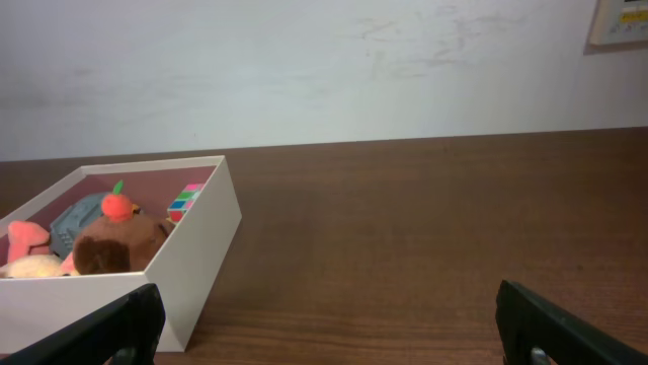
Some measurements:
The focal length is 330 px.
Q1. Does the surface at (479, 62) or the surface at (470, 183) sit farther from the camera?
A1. The surface at (479, 62)

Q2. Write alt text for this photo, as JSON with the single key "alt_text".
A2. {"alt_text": "An open box of soft toys and a colorful cube on a brown wood surface, with black gripper fingers at the lower edges."}

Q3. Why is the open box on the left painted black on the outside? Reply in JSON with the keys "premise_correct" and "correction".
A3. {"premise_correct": false, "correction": "The outside of the open box on the left is white, not black."}

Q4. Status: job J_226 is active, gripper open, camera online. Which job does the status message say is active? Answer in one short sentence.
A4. The active job is J_226.

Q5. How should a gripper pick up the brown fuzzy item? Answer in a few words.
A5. Grip it gently from above.

